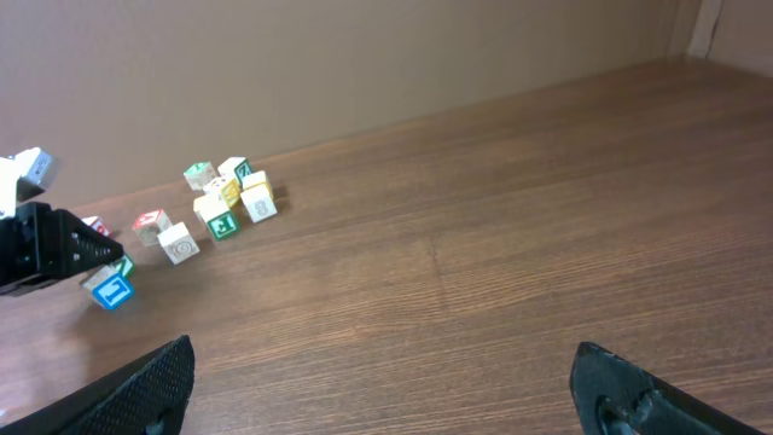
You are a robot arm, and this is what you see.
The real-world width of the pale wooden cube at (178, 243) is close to three centimetres.
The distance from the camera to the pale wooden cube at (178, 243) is forty-two centimetres.
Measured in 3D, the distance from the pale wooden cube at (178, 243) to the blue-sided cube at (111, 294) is eight centimetres.
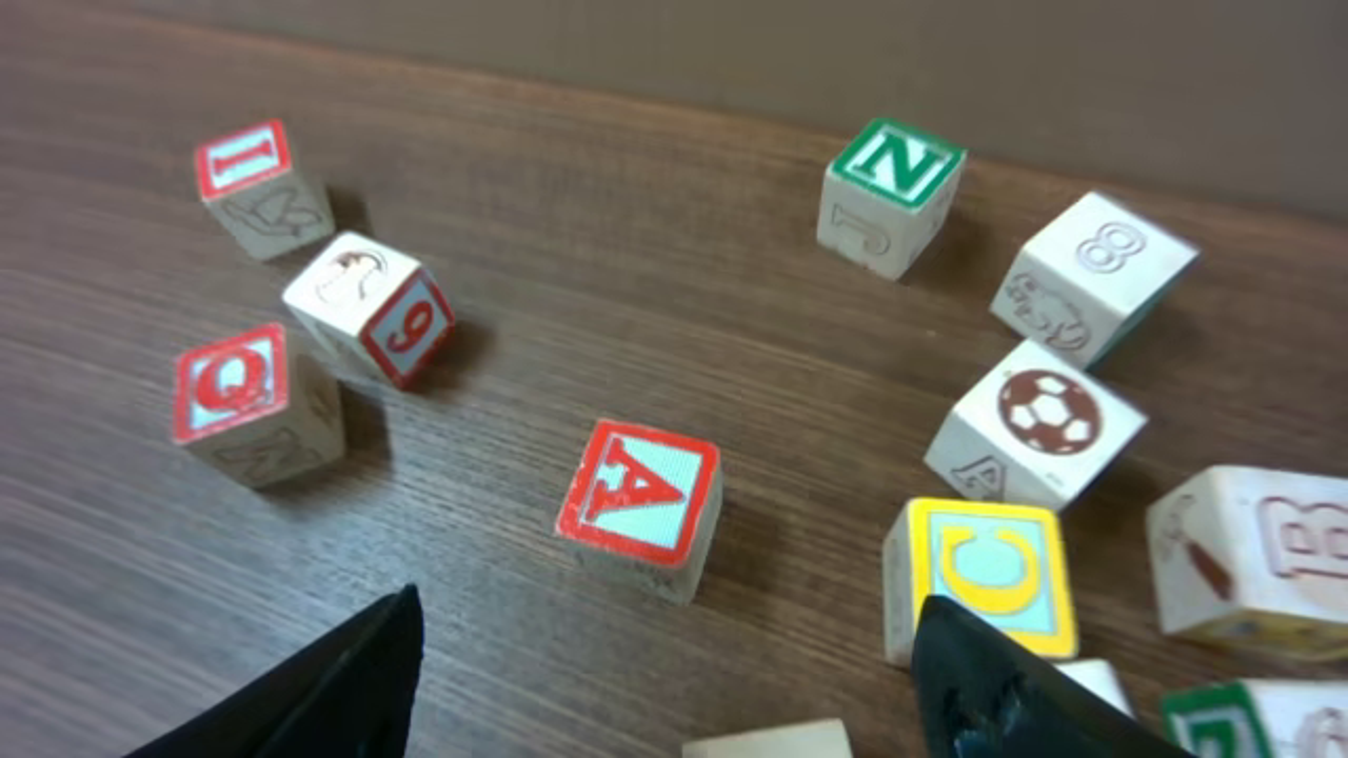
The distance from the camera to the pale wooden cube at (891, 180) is nineteen centimetres.
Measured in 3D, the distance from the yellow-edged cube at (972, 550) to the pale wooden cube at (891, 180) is eleven centimetres.
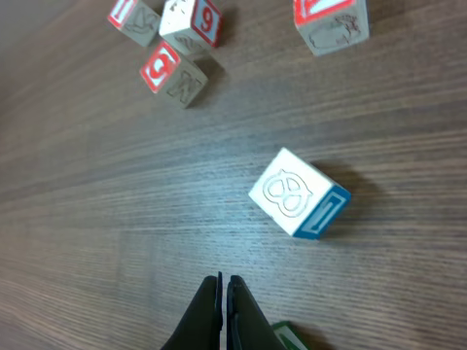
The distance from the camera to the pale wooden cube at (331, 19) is fifteen centimetres.
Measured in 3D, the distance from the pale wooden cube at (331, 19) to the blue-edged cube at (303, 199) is nine centimetres.
